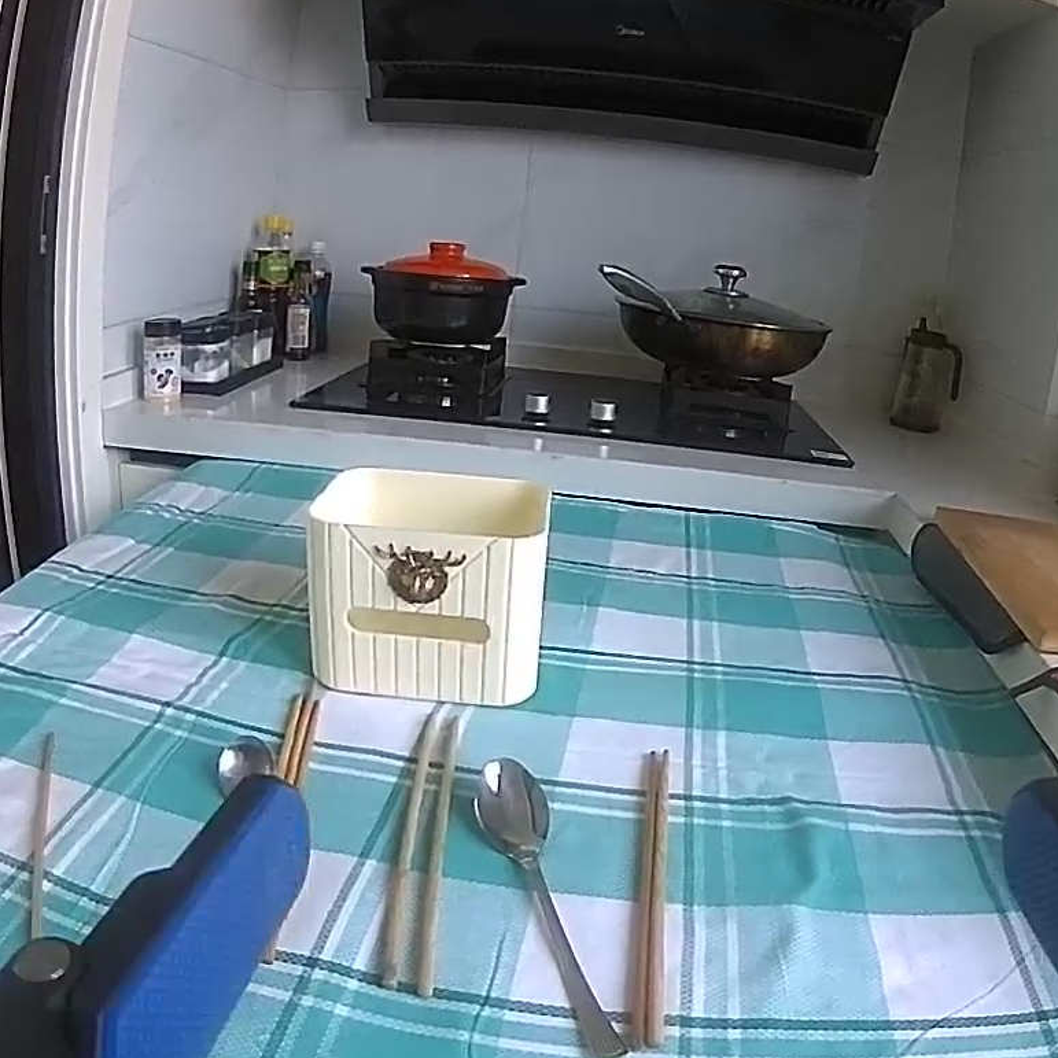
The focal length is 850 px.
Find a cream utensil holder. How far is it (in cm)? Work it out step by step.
Pixel: (428, 567)
Edge pixels: (309, 577), (542, 595)
Size in pixels = √((542 − 309)² + (595 − 577)²) = 234 px
True size ≈ 15.5 cm
Depth = focal length × true size ÷ size in pixels = 850 × 15.5 ÷ 234 = 56.3 cm
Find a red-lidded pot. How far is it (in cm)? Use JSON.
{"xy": [443, 295], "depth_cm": 113.5}
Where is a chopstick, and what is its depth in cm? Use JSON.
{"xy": [47, 747], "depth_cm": 41.6}
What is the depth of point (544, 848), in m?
0.433
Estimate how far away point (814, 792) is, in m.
0.510
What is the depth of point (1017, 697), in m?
0.606
